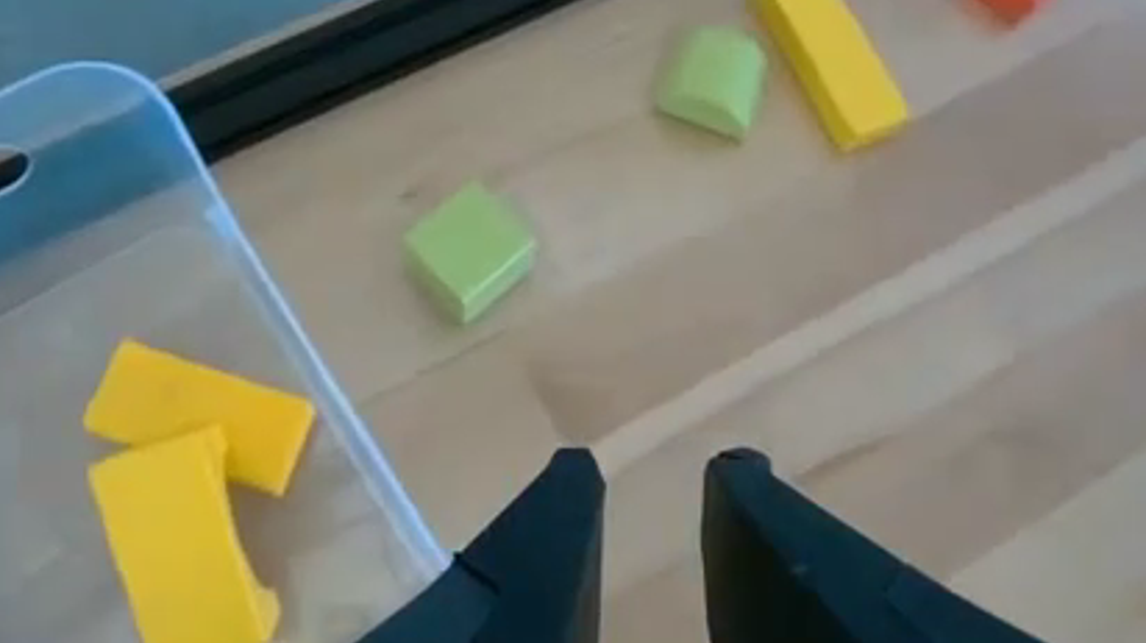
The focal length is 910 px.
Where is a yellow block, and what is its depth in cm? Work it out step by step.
Location: (858, 98)
Opposite edges: (795, 71), (862, 31)
Apparent span = √((862 - 795)² + (71 - 31)²) = 78 px
Actual span ≈ 2.8 cm
Depth = focal length × actual span / apparent span = 910 × 2.8 / 78 = 32.7 cm
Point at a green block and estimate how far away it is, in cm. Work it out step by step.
Location: (468, 243)
Opposite edges: (426, 288), (514, 211)
Apparent span = √((514 - 426)² + (288 - 211)²) = 117 px
Actual span ≈ 3.6 cm
Depth = focal length × actual span / apparent span = 910 × 3.6 / 117 = 28.0 cm
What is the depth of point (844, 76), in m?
0.321
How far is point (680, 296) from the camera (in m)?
0.306
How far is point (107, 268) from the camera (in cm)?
28.9
